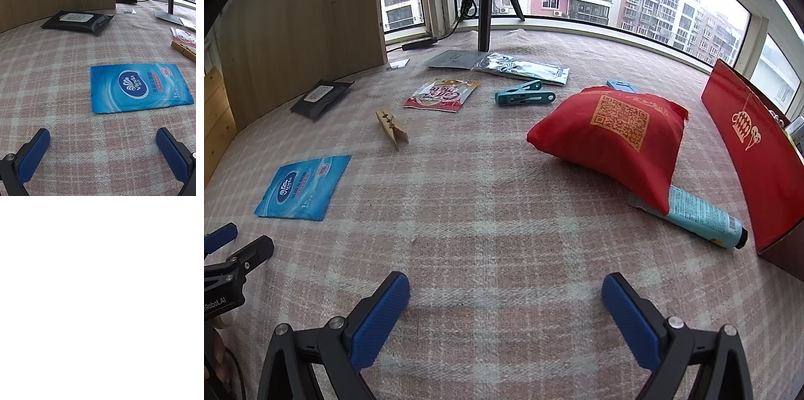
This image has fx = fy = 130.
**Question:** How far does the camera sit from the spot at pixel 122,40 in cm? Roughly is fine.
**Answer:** 19

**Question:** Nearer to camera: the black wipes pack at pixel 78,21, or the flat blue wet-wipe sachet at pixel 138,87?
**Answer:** flat blue wet-wipe sachet

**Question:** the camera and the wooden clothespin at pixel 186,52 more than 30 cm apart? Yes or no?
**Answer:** No

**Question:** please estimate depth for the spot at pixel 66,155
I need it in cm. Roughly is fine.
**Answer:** 11

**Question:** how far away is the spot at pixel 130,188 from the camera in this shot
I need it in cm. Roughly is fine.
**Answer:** 9

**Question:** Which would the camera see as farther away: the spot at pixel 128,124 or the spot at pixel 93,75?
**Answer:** spot at pixel 93,75

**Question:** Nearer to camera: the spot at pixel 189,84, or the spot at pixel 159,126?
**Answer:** spot at pixel 159,126

